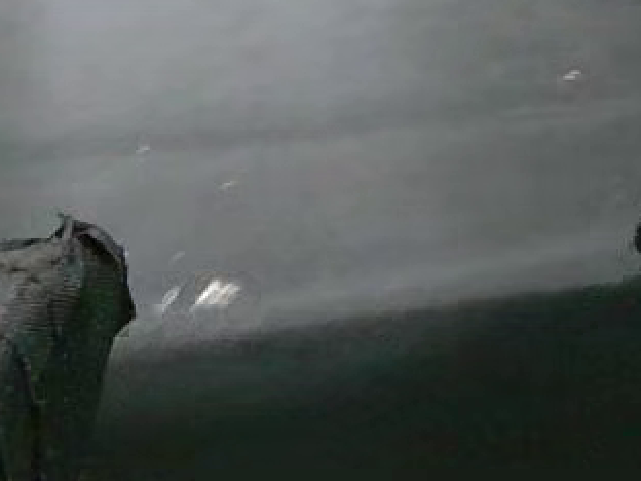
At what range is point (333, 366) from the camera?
0.192 metres

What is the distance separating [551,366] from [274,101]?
0.375 ft

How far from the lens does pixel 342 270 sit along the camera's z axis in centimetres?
20.3

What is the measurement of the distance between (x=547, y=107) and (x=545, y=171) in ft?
0.105

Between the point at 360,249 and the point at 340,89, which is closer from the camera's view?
the point at 360,249

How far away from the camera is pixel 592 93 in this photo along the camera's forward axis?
0.847ft

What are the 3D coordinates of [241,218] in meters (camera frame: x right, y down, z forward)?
(-0.021, -0.006, 0.216)

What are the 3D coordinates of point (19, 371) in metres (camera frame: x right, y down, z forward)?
(-0.027, 0.011, 0.074)

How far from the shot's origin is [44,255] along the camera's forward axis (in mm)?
87

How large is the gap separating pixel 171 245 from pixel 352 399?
0.058 meters

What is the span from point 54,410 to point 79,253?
1.7 centimetres

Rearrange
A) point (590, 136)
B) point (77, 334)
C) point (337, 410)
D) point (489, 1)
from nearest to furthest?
point (77, 334) < point (337, 410) < point (590, 136) < point (489, 1)

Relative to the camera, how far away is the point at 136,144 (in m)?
0.239

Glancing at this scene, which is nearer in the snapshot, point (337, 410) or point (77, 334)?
point (77, 334)

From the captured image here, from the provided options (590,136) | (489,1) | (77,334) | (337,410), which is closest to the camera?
(77,334)

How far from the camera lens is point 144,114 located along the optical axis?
0.250m

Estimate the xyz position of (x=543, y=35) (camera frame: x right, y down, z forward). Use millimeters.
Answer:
(78, -71, 284)

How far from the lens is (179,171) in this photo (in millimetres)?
230

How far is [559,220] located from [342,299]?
0.208 ft

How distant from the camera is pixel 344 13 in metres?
0.295

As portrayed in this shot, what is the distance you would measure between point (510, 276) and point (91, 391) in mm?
129

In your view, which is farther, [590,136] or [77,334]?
[590,136]

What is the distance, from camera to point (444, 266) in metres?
0.204
